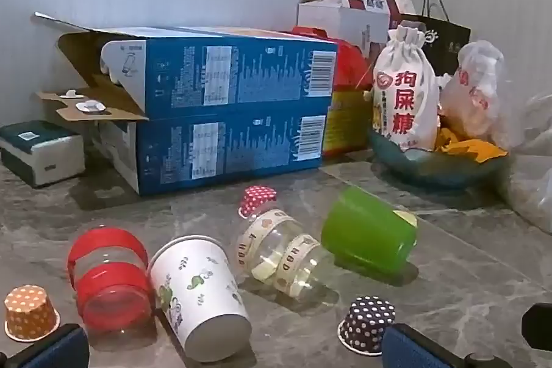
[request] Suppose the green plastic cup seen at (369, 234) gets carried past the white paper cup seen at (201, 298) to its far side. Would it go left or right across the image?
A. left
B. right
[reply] A
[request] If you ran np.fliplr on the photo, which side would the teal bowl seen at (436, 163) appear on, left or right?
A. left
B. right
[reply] A
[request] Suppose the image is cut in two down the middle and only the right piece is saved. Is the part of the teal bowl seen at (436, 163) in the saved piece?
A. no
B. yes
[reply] B
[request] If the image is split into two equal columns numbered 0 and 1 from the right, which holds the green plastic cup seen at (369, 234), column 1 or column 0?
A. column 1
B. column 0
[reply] B
